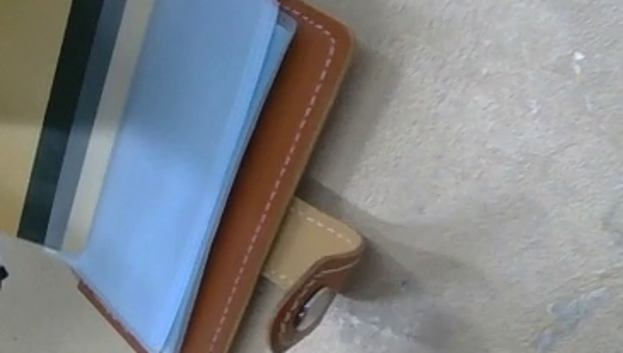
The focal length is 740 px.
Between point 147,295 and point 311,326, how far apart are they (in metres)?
0.045

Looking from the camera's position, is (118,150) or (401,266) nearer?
(401,266)

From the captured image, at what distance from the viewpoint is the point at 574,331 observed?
5.80 inches

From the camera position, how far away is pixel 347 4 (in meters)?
0.176

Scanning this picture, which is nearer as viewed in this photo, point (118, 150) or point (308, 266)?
point (308, 266)

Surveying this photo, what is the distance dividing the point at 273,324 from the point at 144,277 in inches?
1.85

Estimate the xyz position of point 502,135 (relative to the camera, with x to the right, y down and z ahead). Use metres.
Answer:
(0.040, -0.008, 0.156)

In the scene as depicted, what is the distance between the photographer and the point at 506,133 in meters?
0.155

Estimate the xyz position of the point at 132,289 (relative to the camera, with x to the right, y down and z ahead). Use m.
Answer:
(-0.048, 0.030, 0.196)

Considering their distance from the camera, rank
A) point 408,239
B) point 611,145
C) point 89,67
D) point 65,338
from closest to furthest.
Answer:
1. point 611,145
2. point 408,239
3. point 89,67
4. point 65,338

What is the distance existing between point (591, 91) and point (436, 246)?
46 millimetres

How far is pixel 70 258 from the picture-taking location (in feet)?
0.693

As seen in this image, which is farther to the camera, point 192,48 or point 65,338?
point 65,338

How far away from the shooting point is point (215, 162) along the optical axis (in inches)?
6.88

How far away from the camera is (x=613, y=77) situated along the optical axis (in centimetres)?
14.4

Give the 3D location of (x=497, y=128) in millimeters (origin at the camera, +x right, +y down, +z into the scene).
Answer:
(39, -10, 156)

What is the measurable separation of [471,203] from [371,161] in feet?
0.087

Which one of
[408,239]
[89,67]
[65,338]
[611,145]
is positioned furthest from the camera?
[65,338]

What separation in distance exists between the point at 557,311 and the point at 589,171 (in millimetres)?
29

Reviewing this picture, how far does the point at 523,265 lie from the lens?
0.153 metres

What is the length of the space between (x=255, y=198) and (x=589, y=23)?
0.265ft

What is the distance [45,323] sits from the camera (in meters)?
0.242

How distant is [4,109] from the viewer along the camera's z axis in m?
0.196
